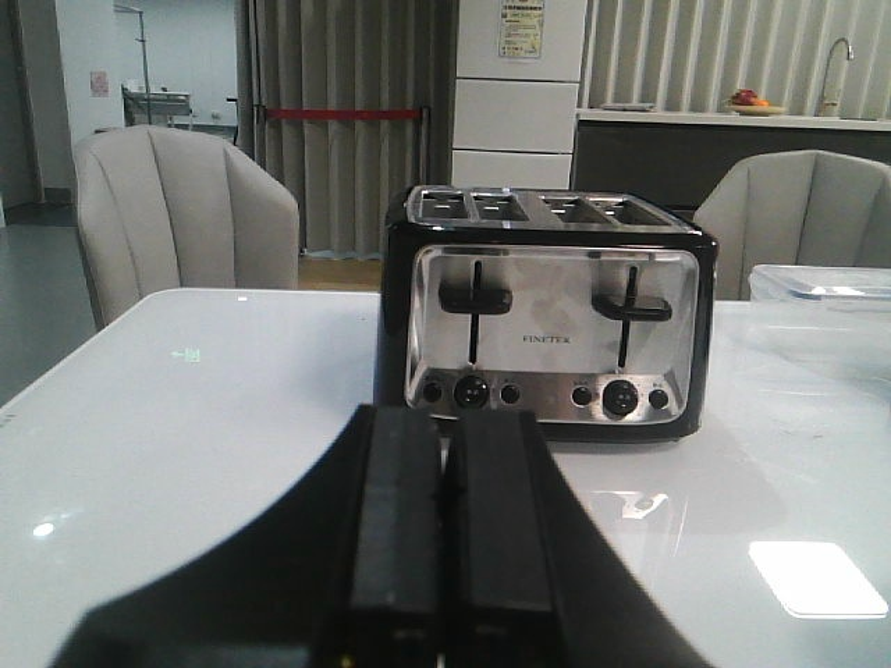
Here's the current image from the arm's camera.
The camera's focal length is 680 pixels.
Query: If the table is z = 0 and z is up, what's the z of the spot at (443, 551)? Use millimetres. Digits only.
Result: 215
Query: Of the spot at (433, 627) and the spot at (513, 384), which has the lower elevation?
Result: spot at (513, 384)
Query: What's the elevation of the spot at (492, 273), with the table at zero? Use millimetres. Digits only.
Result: 143
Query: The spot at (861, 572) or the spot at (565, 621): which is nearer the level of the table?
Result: spot at (861, 572)
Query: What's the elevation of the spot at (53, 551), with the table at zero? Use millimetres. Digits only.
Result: 0
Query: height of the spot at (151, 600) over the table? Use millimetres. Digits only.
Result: 222
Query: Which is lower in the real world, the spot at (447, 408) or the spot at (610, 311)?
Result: spot at (447, 408)
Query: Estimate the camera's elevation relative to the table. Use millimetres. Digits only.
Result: 268
